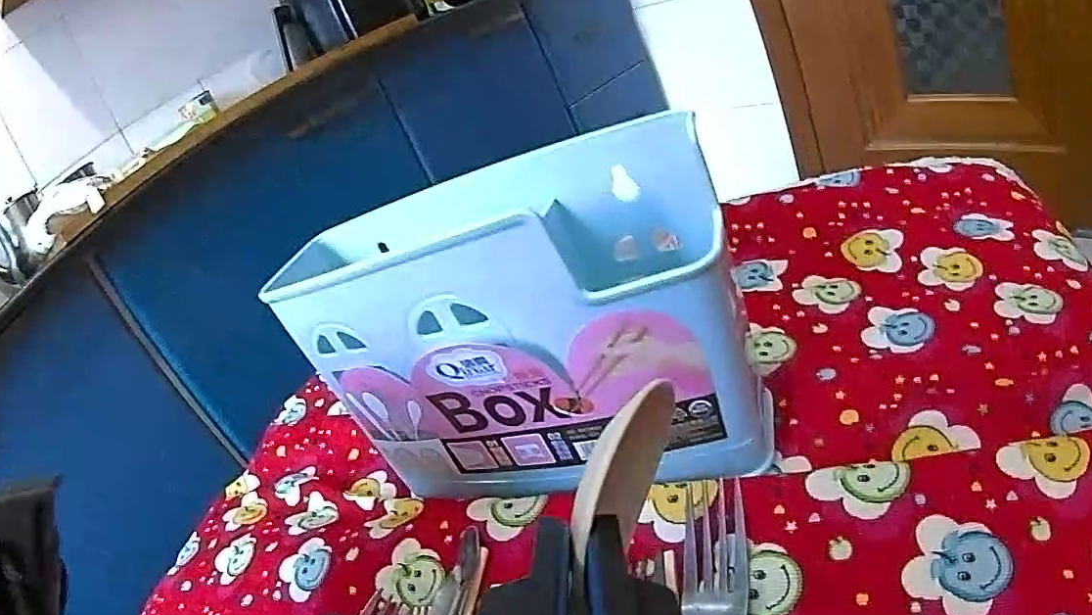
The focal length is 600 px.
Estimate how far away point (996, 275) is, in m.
0.260
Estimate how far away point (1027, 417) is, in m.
0.194
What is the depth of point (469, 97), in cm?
88.7
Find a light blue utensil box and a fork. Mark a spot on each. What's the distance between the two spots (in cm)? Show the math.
Light blue utensil box: at (484, 317), depth ≈ 20.8 cm
Fork: at (713, 600), depth ≈ 19.4 cm
Difference across the image ≈ 12.6 cm
Depth difference = 20.8 − 19.4 = 1.4 cm
Straight-line distance = √(difference across the image² + depth difference²) = √(12.6² + 1.4²) = 12.7 cm
